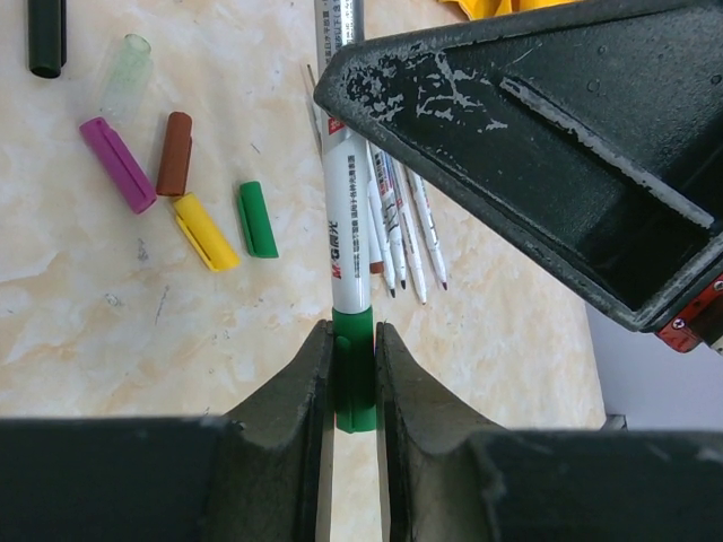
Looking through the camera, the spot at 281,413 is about 8.0 centimeters away.
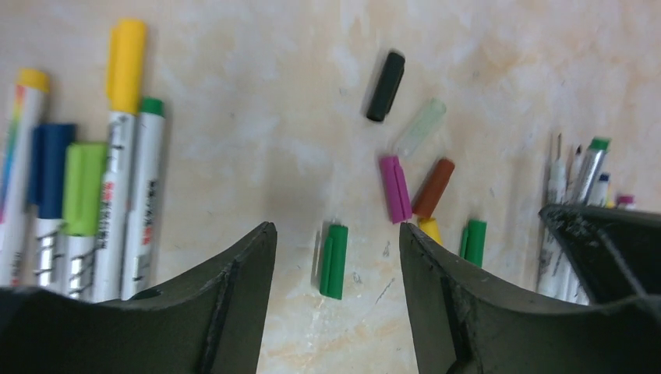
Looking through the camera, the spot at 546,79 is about 25.4 centimeters away.
